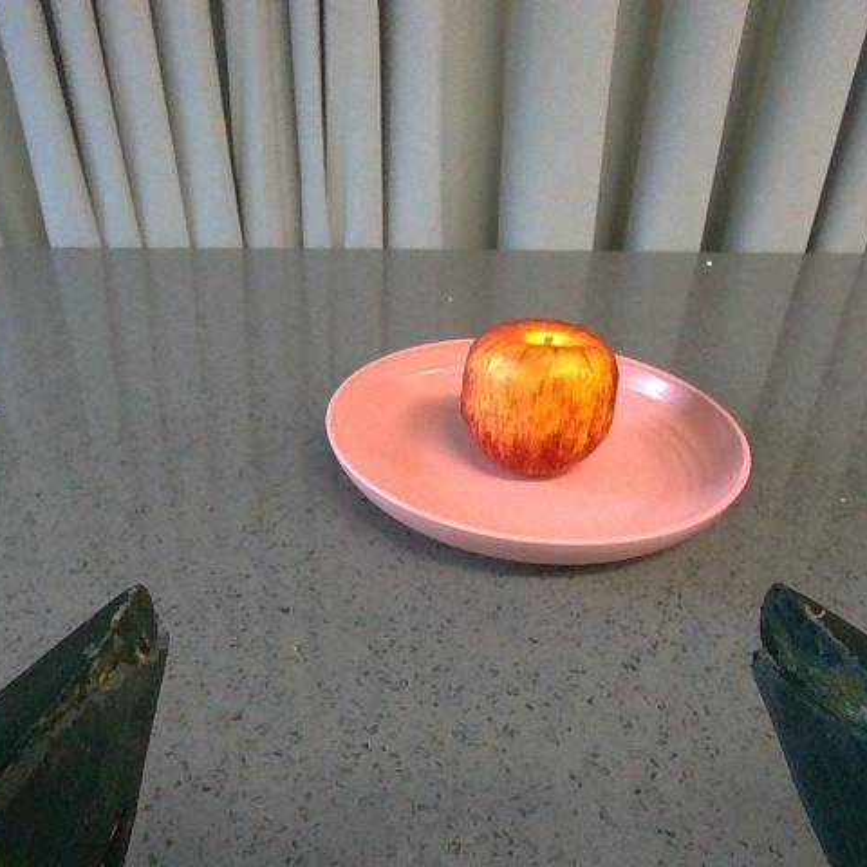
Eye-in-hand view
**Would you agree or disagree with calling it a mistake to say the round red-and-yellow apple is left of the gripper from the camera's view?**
agree

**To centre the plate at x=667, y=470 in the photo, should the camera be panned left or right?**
right

